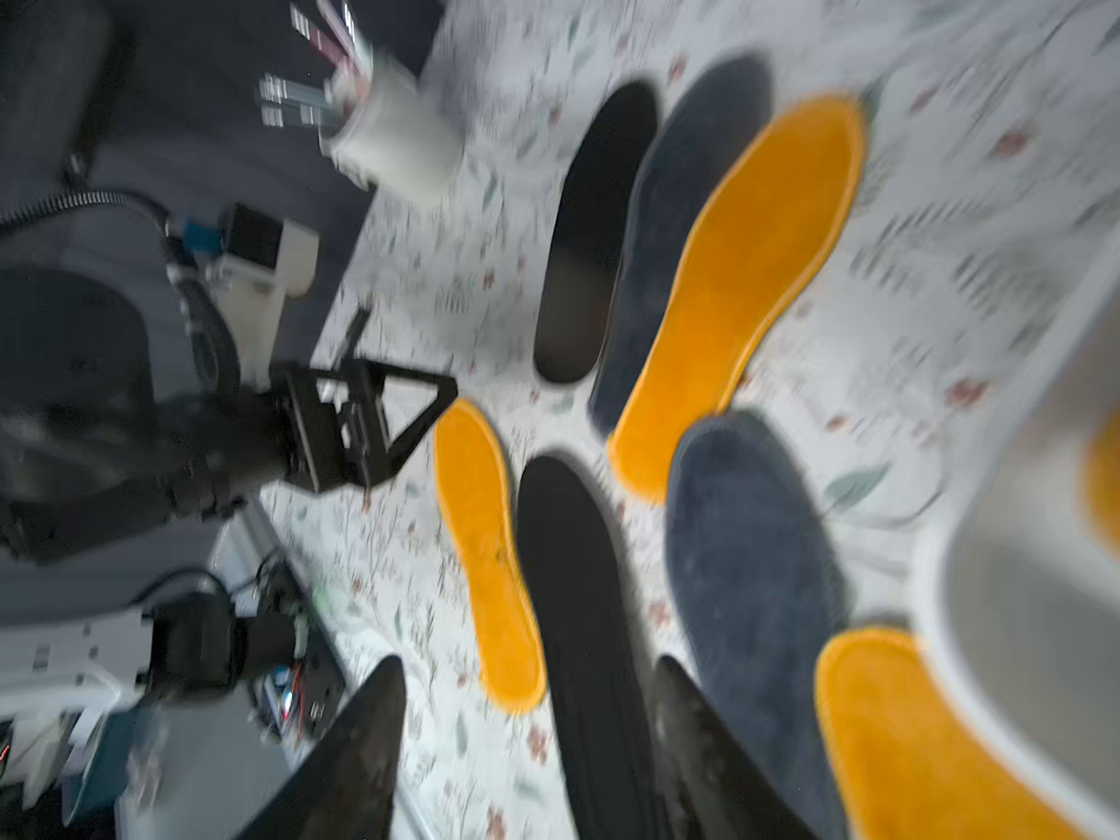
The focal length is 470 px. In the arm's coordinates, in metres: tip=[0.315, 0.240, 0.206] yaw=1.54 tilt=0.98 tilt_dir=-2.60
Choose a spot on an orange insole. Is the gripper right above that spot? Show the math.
Orange insole: pixel (923, 785)
Going straight down, the gripper lands at: (765, 620)
Error right in the picture ≈ 0.051 m
Error up in the picture ≈ -0.054 m
Picture right, in the arm's axes = (cos(yaw), sin(yaw)) = (cos(1.54), sin(1.54)) = (0.031, 1.000)
Picture up, in the arm's axes = (-sin(yaw), cos(yaw)) = (-1.000, 0.031)
Move = error right * picture right + error up * picture up = 0.051 * (0.031, 1.000) + (-0.054) * (-1.000, 0.031) = (0.056, 0.049) m
Goal = tip + move = (0.315, 0.240) + (0.056, 0.049) = (0.371, 0.289) m
Distance to move = sqrt(0.056^2 + 0.049^2) = 0.074 m
Lined up (within 0.02 m)? 0.074 >= 0.02, so no
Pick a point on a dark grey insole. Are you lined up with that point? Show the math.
Dark grey insole: pixel (722, 112)
Going straight down, the gripper lands at: (765, 620)
Error right in the picture ≈ 0.013 m (measured in the arm's xy plane; from this camera angle, the point appears left of the landing spot)
Error up in the picture ≈ 0.289 m
Picture right, in the arm's axes = (cos(yaw), sin(yaw)) = (cos(1.54), sin(1.54)) = (0.031, 1.000)
Picture up, in the arm's axes = (-sin(yaw), cos(yaw)) = (-1.000, 0.031)
Move = error right * picture right + error up * picture up = 0.013 * (0.031, 1.000) + 0.289 * (-1.000, 0.031) = (-0.289, 0.022) m
Goal = tip + move = (0.315, 0.240) + (-0.289, 0.022) = (0.026, 0.262) m
Distance to move = sqrt((-0.289)^2 + 0.022^2) = 0.290 m
Lined up (within 0.02 m)? 0.290 >= 0.02, so no
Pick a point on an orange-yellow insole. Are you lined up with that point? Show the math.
Orange-yellow insole: pixel (764, 234)
Going straight down, the gripper lands at: (765, 620)
Error right in the picture ≈ 0.026 m
Error up in the picture ≈ 0.194 m
Picture right, in the arm's axes = (cos(yaw), sin(yaw)) = (cos(1.54), sin(1.54)) = (0.031, 1.000)
Picture up, in the arm's axes = (-sin(yaw), cos(yaw)) = (-1.000, 0.031)
Move = error right * picture right + error up * picture up = 0.026 * (0.031, 1.000) + 0.194 * (-1.000, 0.031) = (-0.193, 0.032) m
Goal = tip + move = (0.315, 0.240) + (-0.193, 0.032) = (0.122, 0.272) m
Distance to move = sqrt((-0.193)^2 + 0.032^2) = 0.196 m
Lined up (within 0.02 m)? 0.196 >= 0.02, so no
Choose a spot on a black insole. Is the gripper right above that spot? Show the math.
Black insole: pixel (591, 214)
Going straight down, the gripper lands at: (765, 620)
Error right in the picture ≈ -0.088 m
Error up in the picture ≈ 0.266 m
Picture right, in the arm's axes = (cos(yaw), sin(yaw)) = (cos(1.54), sin(1.54)) = (0.031, 1.000)
Picture up, in the arm's axes = (-sin(yaw), cos(yaw)) = (-1.000, 0.031)
Move = error right * picture right + error up * picture up = -0.088 * (0.031, 1.000) + 0.266 * (-1.000, 0.031) = (-0.269, -0.080) m
Goal = tip + move = (0.315, 0.240) + (-0.269, -0.080) = (0.046, 0.160) m
Distance to move = sqrt((-0.269)^2 + (-0.080)^2) = 0.281 m
Lined up (within 0.02 m)? 0.281 >= 0.02, so no
